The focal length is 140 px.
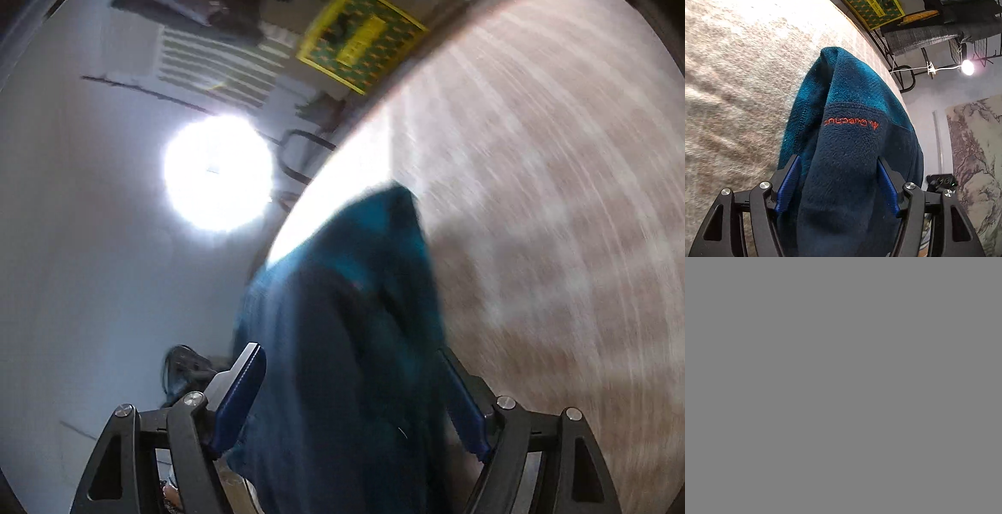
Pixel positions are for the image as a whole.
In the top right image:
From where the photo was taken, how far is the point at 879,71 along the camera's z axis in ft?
1.177

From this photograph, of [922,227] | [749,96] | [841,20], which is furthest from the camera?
[841,20]

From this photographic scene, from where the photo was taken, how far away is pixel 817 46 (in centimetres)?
17.8

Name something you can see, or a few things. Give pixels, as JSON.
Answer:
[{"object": "bright lamp", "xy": [968, 67]}, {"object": "blue fleece garment", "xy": [847, 142]}, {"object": "metal rack", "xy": [955, 51]}, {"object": "green-yellow box", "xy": [873, 2]}, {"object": "landscape wall hanging", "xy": [978, 172]}]

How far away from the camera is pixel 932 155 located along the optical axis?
111.6 centimetres

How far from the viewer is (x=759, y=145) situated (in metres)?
0.102

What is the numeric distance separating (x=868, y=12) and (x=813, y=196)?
36.78 inches

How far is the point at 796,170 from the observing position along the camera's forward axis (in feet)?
0.327

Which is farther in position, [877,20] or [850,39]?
[877,20]

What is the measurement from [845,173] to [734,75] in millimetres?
125

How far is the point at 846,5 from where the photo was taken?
23.19 inches

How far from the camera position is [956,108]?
109.4 cm

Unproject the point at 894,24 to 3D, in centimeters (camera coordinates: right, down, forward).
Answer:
(34.1, -66.8, 68.7)

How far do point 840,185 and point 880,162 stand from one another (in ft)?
0.125

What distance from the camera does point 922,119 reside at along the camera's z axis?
4.390ft

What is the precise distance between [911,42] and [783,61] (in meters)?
0.810

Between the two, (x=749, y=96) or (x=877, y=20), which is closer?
(x=749, y=96)

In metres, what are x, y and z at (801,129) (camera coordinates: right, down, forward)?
(-0.039, 0.001, 0.126)
